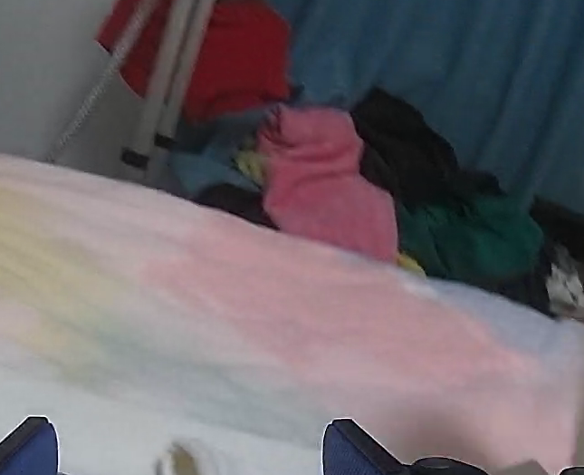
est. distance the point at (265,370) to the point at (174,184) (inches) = 42.0
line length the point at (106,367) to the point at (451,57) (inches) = 64.1
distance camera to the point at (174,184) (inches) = 60.3
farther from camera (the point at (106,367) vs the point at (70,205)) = point at (70,205)
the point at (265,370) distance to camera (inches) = 20.5
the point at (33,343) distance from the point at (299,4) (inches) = 56.4
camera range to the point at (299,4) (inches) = 66.1
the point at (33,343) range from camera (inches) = 16.8
